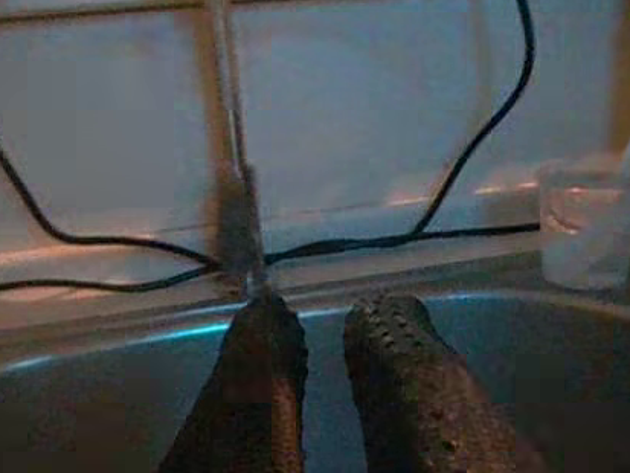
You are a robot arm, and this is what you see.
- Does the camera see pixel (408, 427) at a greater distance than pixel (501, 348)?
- nope
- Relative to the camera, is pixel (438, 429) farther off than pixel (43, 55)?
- nope
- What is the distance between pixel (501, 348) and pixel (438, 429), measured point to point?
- roughly 37.4 centimetres
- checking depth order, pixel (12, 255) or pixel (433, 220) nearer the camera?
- pixel (12, 255)
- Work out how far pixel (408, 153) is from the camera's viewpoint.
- roughly 50.0 centimetres
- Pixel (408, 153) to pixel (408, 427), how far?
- roughly 44.7 centimetres
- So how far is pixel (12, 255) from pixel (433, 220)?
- roughly 32.7 centimetres
